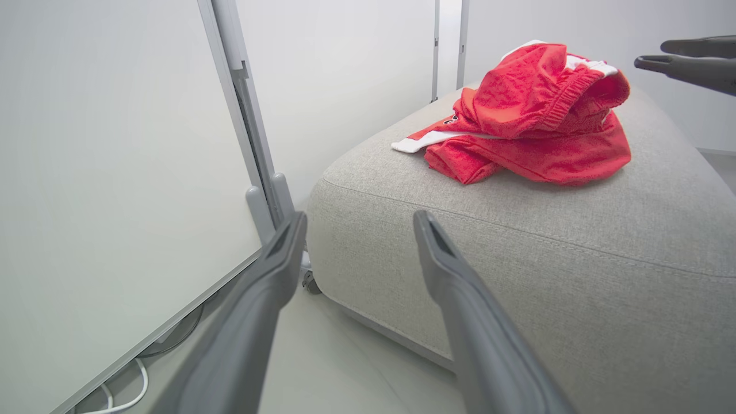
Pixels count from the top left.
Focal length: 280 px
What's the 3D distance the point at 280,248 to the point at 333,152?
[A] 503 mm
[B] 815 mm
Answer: B
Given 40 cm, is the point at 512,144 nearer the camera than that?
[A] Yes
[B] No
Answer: A
